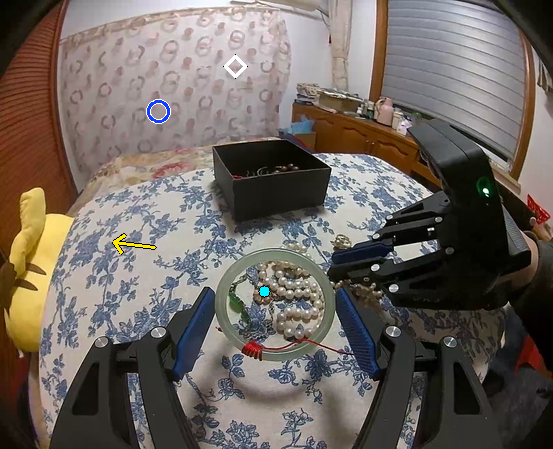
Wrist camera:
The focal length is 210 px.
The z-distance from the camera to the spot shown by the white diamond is 153.5 centimetres.
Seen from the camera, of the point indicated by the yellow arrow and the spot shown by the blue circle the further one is the spot shown by the blue circle.
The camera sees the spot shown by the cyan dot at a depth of 17.7 centimetres.
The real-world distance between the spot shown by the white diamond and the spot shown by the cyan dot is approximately 217.9 centimetres.
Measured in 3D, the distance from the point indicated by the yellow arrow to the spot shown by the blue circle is 193.0 centimetres.
